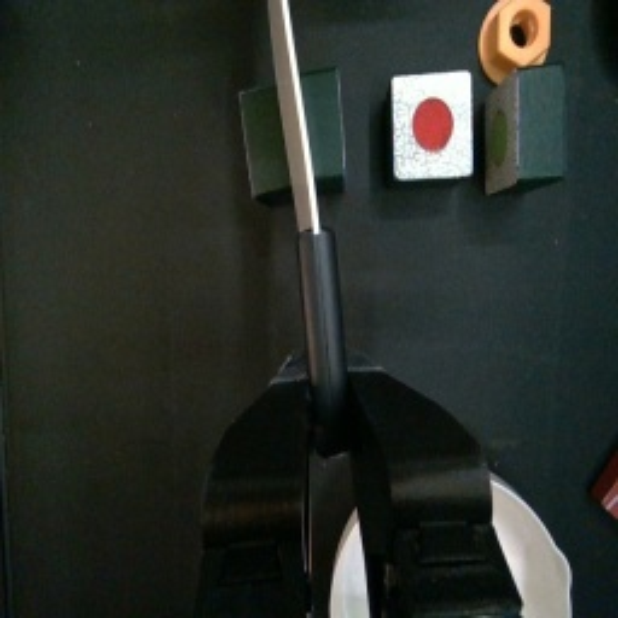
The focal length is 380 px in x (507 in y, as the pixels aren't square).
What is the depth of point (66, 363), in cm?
20.2
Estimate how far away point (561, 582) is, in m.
0.179
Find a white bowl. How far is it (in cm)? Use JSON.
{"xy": [541, 573], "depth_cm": 18.3}
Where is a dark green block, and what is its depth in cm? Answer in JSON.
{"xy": [525, 117], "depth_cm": 15.3}
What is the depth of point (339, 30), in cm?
18.8
